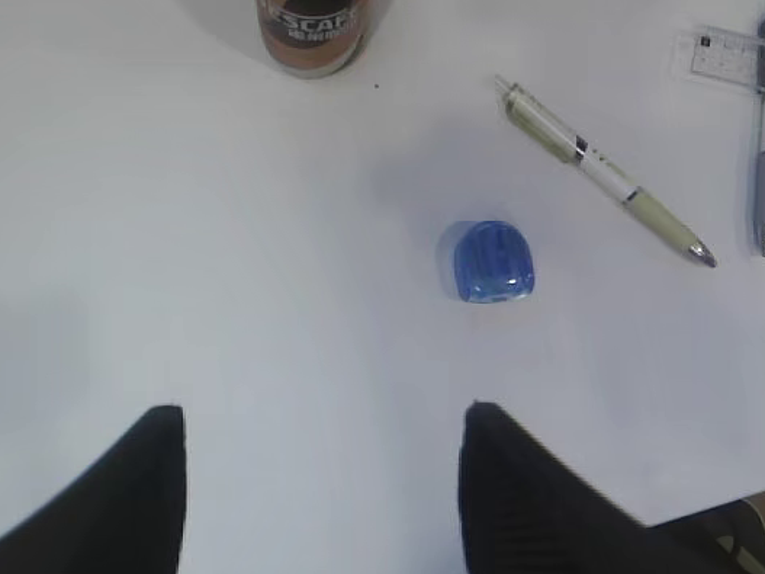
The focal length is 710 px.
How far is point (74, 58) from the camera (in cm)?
39.7
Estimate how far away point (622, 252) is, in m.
0.373
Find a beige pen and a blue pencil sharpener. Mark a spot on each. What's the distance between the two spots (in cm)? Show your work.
Beige pen: at (527, 112), depth ≈ 37.8 cm
Blue pencil sharpener: at (494, 272), depth ≈ 35.3 cm
Gap across the image ≈ 8.7 cm
Depth gap = 37.8 − 35.3 = 2.5 cm
Total distance = √(gap across the image² + depth gap²) = √(8.7² + 2.5²) = 9.1 cm
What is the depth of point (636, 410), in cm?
35.9
